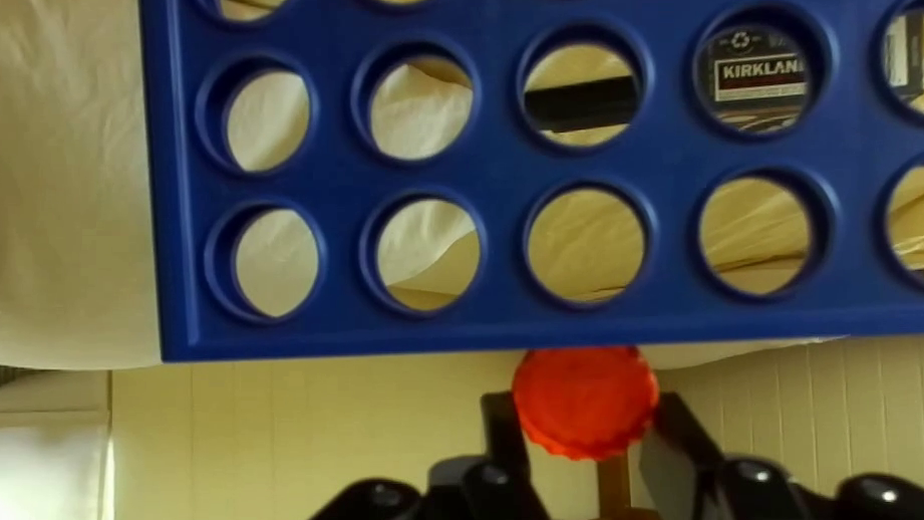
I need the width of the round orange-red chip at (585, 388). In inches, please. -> 1.2
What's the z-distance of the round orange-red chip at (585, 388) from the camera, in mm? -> 157
